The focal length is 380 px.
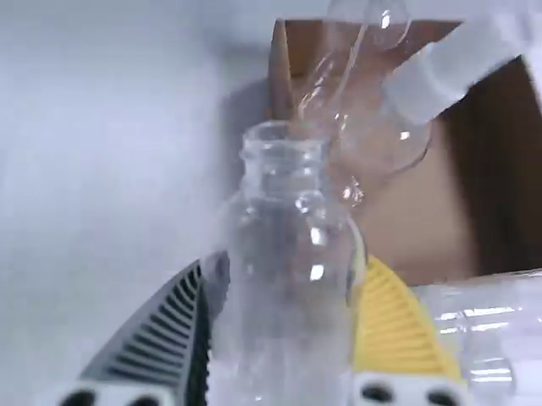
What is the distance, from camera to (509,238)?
0.256 meters

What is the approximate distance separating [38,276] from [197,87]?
162 millimetres

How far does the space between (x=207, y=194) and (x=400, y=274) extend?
0.135 meters

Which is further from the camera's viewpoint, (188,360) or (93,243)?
(93,243)

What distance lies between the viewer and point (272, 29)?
1.014 feet

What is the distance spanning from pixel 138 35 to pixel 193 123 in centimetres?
8.7

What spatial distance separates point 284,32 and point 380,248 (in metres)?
0.150

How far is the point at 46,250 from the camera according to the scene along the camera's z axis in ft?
0.746

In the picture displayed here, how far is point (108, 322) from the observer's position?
0.709 ft

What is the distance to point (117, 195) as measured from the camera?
0.245m

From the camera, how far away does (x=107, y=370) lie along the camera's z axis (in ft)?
0.261

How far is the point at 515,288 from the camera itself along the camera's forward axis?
24.9 cm

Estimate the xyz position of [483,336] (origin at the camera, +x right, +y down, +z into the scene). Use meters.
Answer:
(0.130, 0.081, 0.236)

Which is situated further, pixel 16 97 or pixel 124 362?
pixel 16 97

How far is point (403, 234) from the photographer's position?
255 mm

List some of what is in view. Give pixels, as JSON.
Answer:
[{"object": "open-necked bottle", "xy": [283, 228]}]

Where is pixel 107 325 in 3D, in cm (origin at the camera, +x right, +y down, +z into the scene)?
(-9.2, 6.8, 21.5)
